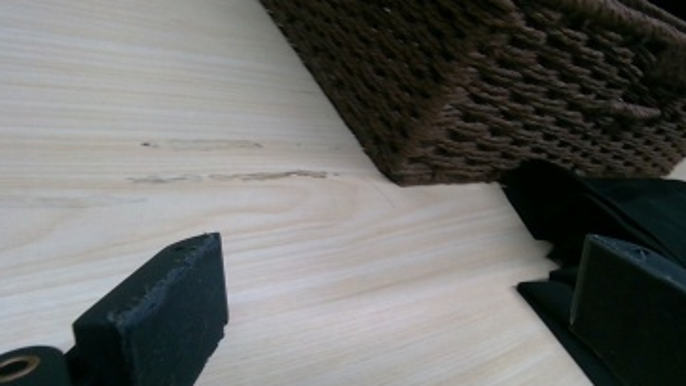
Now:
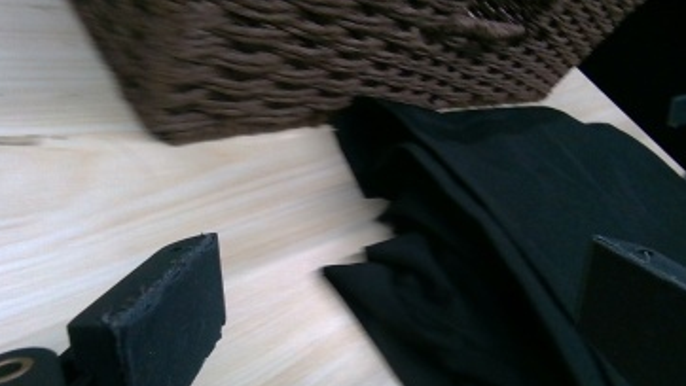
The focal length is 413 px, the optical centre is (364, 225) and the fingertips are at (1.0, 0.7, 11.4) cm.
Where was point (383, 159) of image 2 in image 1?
[563, 204]
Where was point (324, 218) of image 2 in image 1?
[510, 249]
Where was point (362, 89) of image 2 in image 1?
[530, 155]
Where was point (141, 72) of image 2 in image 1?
[392, 133]
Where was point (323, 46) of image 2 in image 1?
[516, 120]
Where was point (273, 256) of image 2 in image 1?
[481, 271]
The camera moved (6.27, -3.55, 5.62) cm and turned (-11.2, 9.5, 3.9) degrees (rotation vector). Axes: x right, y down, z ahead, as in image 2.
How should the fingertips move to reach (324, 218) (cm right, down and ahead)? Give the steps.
In image 1: (510, 249)
Lens distortion: small
Corrected for the turn = (510, 249) rotated by (11.2, -9.5, -3.9) degrees = (436, 161)
Shift in x = 436 - 324 = 112 px
Pixels from centre = 436 - 364 = 72 px
Depth = (focal length · move right - pixels from centre · move ahead) / shift = (413 · 6.27 - 72 · 5.62) / 112 = (2589.51 - 404.64) / 112 = 2184.87 / 112 = 19.5 cm
Right of the camera = (x - centre x) · depth / focal length = (324 - 364) · 19.5 / 413 = -1.9 cm
Down from the camera = (y - centre y) · depth / focal length = (218 - 225) · 19.5 / 413 = -0.3 cm
Offset = (right, down, depth) - fingertips = (-1.9, -0.3, 19.5) - (1.0, 0.7, 11.4) = (-2.9, -1.0, 8.1) cm
If I closed now, would that point be between the fingertips? no
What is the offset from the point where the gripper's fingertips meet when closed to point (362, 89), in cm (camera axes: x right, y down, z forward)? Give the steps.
In image 1: (530, 155)
Lens distortion: small
Corrected for the turn = (530, 155) rotated by (11.2, -9.5, -3.9) degrees = (454, 65)
Shift in x = 454 - 362 = 92 px
Pixels from centre = 454 - 364 = 90 px
Depth = (focal length · move right - pixels from centre · move ahead) / shift = (413 · 6.27 - 90 · 5.62) / 92 = (2589.51 - 505.8) / 92 = 2083.71 / 92 = 22.6 cm
Right of the camera = (x - centre x) · depth / focal length = (362 - 364) · 22.6 / 413 = -0.1 cm
Down from the camera = (y - centre y) · depth / focal length = (89 - 225) · 22.6 / 413 = -7.4 cm
Offset = (right, down, depth) - fingertips = (-0.1, -7.4, 22.6) - (1.0, 0.7, 11.4) = (-1.1, -8.1, 11.2) cm
If I closed now, would that point be between the fingertips? no
